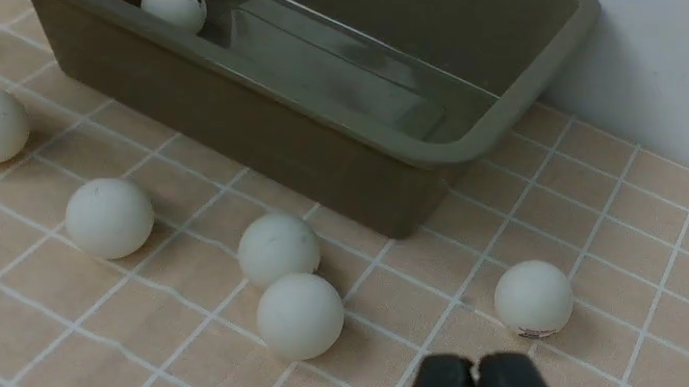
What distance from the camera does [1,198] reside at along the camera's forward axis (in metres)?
0.509

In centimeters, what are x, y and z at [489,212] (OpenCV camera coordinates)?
(8.5, 1.1, 54.9)

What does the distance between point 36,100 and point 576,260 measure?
325 millimetres

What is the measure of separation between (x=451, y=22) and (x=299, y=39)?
105 millimetres

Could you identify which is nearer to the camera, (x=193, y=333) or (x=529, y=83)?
(x=193, y=333)

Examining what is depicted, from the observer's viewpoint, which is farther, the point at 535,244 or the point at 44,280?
the point at 535,244

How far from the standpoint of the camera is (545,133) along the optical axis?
61.4cm

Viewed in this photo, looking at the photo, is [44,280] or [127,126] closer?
[44,280]

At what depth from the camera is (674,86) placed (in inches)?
23.34

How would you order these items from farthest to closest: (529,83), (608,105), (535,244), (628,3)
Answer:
1. (608,105)
2. (628,3)
3. (535,244)
4. (529,83)

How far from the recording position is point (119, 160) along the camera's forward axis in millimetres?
541

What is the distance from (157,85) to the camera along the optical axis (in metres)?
0.532

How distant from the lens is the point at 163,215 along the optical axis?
0.513 meters

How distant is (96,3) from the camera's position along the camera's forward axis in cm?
49.2

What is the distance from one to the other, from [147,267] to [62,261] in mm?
40

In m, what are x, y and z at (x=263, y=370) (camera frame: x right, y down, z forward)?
(-0.037, 0.083, 0.447)

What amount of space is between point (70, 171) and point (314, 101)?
0.155 m

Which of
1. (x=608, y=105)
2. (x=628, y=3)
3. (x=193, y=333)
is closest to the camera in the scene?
(x=193, y=333)

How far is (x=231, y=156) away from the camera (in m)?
0.547

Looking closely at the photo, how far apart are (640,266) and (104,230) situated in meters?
0.293

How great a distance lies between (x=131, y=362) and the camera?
443 millimetres

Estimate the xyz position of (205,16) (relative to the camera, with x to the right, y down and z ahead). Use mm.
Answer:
(-89, -115, 621)

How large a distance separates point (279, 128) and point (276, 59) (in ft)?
0.470
